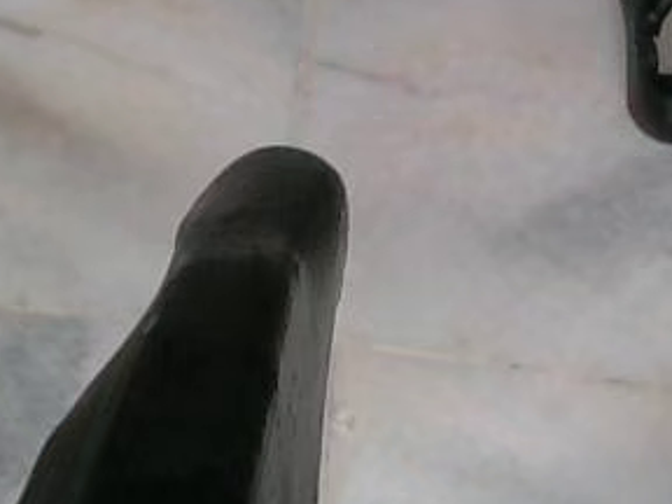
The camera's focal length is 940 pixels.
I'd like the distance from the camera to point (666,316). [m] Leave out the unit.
0.593
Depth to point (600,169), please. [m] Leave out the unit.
0.575
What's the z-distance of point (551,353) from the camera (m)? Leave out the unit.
0.615
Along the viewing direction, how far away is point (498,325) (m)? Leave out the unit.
0.619
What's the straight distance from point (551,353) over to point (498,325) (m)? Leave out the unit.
0.040
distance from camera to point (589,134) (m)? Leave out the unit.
0.571
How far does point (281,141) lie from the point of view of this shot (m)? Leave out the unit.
0.616
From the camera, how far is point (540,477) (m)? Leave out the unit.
0.649
